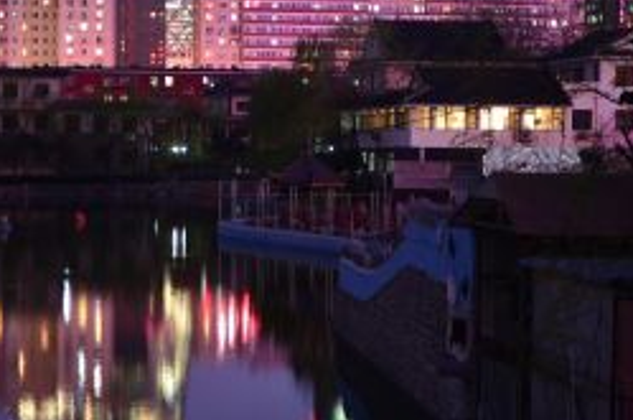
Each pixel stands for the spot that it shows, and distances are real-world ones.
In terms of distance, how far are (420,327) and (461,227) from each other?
3.77 meters

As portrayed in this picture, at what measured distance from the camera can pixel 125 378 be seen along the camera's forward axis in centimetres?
2874

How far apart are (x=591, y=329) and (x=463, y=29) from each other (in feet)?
214

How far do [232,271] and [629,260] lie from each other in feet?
109

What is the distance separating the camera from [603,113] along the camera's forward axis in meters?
68.1

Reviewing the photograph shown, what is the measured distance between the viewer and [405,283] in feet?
84.9

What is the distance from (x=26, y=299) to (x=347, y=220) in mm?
19194

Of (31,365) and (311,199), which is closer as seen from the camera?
(31,365)

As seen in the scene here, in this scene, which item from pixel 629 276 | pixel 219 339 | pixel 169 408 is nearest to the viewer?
pixel 629 276

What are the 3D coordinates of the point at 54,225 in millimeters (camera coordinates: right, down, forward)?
(-14273, 844, 72264)

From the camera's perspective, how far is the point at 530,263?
1844 centimetres

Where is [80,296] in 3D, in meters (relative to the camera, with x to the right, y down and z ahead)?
(-7.34, 2.69, 41.26)

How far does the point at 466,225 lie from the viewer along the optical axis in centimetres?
2106

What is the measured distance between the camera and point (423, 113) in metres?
70.0

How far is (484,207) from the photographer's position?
2137cm

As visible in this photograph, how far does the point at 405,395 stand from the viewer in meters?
26.0

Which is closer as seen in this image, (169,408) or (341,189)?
(169,408)

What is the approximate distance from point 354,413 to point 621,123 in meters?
12.8

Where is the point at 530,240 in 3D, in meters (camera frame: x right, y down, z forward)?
(3.12, 0.44, 19.97)

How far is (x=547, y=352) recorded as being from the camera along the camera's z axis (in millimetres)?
17997

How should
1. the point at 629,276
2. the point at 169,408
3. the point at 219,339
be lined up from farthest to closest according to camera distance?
the point at 219,339
the point at 169,408
the point at 629,276

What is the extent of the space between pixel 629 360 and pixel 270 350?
59.2 feet
